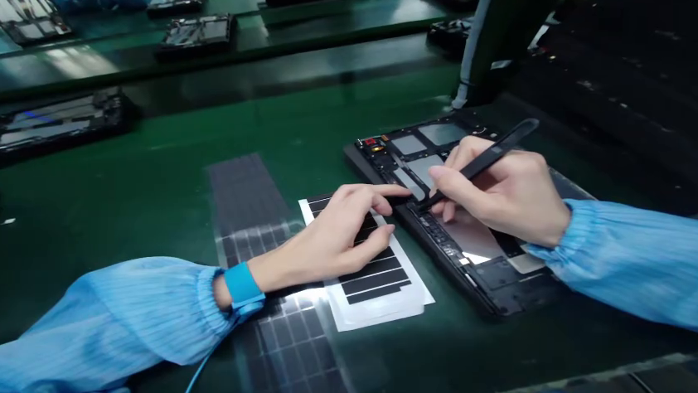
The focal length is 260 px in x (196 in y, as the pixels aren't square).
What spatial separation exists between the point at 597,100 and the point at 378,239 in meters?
0.271

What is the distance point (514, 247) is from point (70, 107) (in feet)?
2.206

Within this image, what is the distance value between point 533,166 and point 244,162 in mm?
285

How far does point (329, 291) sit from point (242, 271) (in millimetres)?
75

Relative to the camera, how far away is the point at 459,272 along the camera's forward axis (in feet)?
0.665

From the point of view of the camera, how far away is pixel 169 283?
166mm

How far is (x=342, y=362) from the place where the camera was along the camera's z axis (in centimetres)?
18.5

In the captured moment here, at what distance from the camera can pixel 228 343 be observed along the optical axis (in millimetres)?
192

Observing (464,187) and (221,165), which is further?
(221,165)

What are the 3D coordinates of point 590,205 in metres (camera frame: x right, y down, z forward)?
(0.159, 0.008, 0.186)

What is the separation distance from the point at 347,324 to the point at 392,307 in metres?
0.039

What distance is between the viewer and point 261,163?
311mm

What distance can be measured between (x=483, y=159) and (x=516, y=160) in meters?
0.017

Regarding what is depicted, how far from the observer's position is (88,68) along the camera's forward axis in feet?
2.392

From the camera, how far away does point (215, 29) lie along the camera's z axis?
1.895 ft

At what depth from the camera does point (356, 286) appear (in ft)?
0.698

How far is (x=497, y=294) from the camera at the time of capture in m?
0.189

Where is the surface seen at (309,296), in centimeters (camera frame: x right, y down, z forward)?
(-3.5, 11.2, 21.5)

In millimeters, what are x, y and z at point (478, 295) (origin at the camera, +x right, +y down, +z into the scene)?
(91, 94, 192)

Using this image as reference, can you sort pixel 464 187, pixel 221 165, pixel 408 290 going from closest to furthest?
1. pixel 464 187
2. pixel 408 290
3. pixel 221 165

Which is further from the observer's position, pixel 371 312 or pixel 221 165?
pixel 221 165

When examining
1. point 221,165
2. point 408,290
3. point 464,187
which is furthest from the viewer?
point 221,165
